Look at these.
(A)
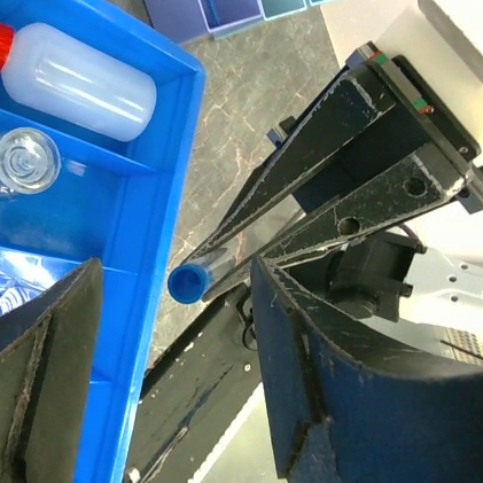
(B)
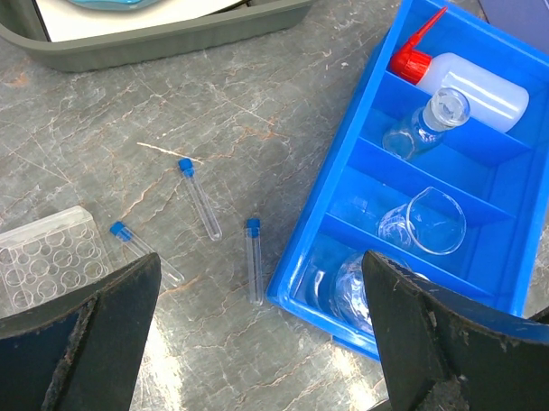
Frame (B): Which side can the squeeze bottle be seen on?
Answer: right
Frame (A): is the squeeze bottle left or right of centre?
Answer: left
